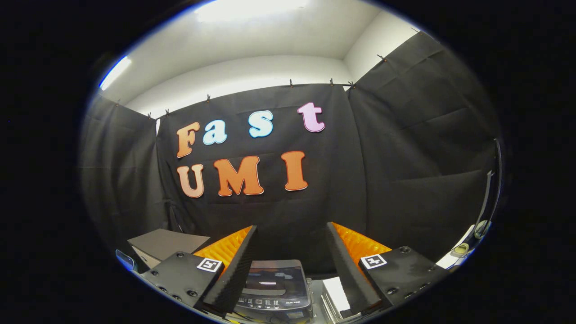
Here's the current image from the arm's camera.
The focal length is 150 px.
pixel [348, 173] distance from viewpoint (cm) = 104
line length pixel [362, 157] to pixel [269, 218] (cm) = 89
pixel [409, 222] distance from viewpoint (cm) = 66
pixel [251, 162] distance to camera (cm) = 105
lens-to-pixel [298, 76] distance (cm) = 180
